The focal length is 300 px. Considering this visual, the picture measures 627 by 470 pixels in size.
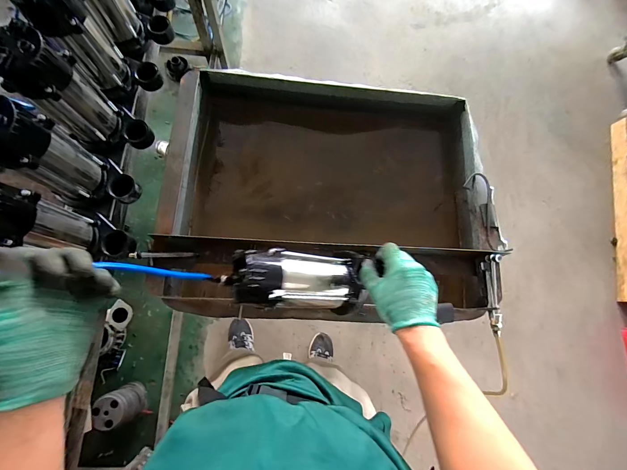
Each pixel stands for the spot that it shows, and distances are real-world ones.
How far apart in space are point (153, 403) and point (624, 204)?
2431 mm

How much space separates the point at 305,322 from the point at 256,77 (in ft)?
3.208

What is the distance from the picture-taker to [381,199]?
0.874 m

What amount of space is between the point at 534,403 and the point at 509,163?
47.33 inches

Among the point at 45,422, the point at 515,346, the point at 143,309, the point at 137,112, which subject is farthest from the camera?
the point at 515,346

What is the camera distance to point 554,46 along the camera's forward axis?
1.737m

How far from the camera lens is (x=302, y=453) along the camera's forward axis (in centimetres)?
28.6

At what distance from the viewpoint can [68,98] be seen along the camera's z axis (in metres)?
0.513

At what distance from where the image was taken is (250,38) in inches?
67.08

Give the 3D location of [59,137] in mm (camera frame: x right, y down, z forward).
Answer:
(-427, -164, 496)

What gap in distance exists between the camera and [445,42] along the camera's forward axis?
1.782 meters

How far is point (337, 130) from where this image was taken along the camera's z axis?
80.6cm

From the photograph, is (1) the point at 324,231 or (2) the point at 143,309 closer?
(1) the point at 324,231

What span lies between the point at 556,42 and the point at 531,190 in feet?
3.217

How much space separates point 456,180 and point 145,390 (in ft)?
4.606

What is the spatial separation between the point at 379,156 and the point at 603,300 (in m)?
1.527

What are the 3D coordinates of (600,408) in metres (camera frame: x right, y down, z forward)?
(1.330, 0.805, 1.368)

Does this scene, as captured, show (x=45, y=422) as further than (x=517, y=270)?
No

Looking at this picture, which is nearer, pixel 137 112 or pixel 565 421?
pixel 137 112

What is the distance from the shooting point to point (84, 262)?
0.294m

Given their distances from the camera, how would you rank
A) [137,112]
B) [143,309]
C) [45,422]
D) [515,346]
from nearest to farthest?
[45,422]
[137,112]
[143,309]
[515,346]

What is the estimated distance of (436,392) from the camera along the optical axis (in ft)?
1.202

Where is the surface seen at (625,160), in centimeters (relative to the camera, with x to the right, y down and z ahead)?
(163.9, -39.1, 155.0)
